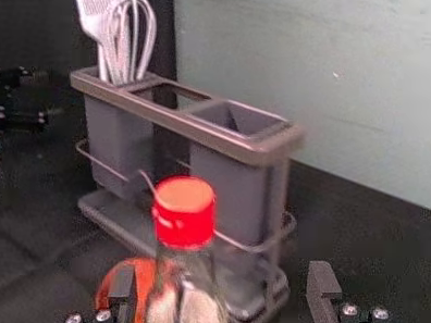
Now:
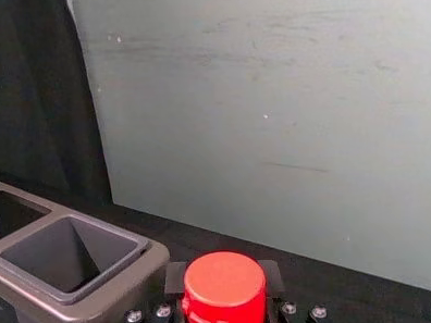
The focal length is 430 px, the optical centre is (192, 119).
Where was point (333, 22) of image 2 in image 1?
out of view
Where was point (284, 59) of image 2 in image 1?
[363, 25]
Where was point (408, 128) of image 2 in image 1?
out of view
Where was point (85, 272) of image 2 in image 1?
hidden
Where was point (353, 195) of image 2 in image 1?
[403, 154]
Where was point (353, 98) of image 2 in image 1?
[420, 68]
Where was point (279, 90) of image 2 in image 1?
[352, 53]
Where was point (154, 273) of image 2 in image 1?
[296, 136]
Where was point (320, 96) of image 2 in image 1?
[390, 62]
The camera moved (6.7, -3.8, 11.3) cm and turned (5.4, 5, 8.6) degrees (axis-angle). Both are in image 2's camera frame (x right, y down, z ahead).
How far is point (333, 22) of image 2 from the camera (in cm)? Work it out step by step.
In image 1: out of view, so can't triangulate
Depth by eye ≈ 63.9 cm
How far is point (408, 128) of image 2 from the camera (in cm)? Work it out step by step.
In image 1: out of view, so can't triangulate
Depth by eye ≈ 62.8 cm
